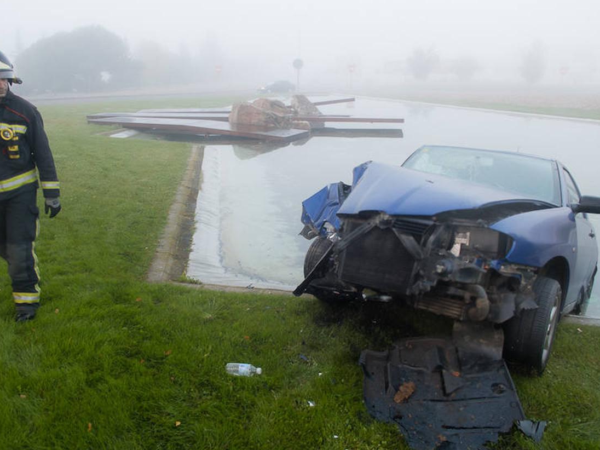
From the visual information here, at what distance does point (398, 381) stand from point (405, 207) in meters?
1.09

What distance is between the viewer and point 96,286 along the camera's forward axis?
4422 millimetres

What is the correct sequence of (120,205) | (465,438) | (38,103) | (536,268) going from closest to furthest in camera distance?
(465,438)
(536,268)
(120,205)
(38,103)

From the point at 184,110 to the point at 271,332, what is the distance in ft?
66.4

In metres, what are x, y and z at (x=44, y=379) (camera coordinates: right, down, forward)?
(-1.55, 0.94, 2.97)

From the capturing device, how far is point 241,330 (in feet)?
12.5

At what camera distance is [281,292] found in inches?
190

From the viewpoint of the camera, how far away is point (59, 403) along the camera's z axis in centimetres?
279

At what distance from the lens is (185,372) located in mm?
3200

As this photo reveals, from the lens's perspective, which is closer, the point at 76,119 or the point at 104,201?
the point at 104,201

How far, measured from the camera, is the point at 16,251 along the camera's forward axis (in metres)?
3.77

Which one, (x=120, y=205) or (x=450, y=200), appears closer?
(x=450, y=200)

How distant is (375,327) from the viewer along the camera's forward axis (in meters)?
3.97

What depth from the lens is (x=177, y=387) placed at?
120 inches

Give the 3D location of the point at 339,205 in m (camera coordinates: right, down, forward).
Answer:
(0.35, -0.17, 4.46)

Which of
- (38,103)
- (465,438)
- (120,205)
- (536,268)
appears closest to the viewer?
(465,438)

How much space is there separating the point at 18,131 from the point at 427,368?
3362 mm

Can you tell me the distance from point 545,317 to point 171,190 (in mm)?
6579

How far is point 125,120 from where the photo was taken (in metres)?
18.0

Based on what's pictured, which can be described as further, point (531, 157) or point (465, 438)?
point (531, 157)

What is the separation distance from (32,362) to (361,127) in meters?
16.8

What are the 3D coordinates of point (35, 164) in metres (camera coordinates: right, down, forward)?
(-2.11, -0.48, 3.90)

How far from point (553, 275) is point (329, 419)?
204 centimetres
